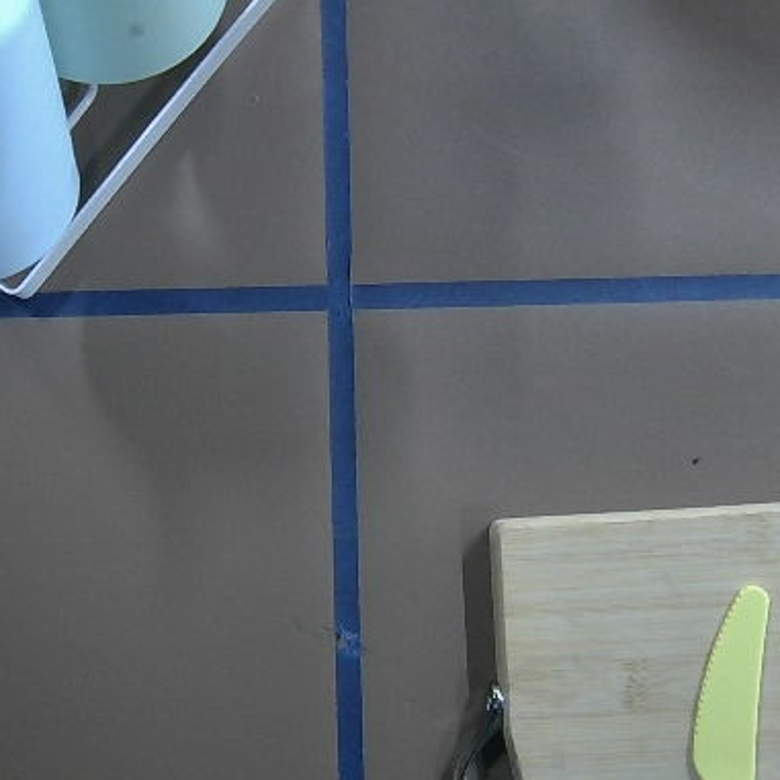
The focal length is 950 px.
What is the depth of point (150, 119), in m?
0.364
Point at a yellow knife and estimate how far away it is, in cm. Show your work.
Location: (723, 748)
Endpoints: (692, 756), (755, 759)
Apparent size = sqrt((755 - 692)**2 + (759 - 756)**2) = 63 px
True size ~ 2.3 cm
Distance = focal length * true size / apparent size = 950 * 2.3 / 63 = 34.7 cm
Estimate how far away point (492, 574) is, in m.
0.358
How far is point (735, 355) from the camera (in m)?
0.366
